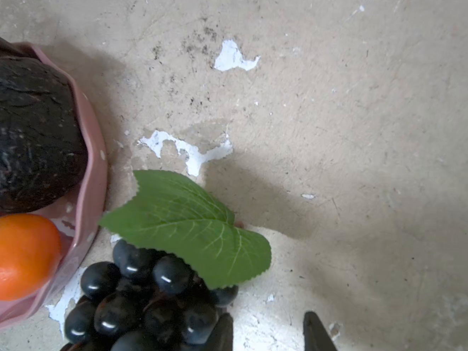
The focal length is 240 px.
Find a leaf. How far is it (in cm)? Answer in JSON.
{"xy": [172, 218], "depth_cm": 10.2}
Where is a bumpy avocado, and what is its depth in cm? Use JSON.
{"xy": [12, 149], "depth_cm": 11.8}
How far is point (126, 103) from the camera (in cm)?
17.5
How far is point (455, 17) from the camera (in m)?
0.13
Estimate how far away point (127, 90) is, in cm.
17.6
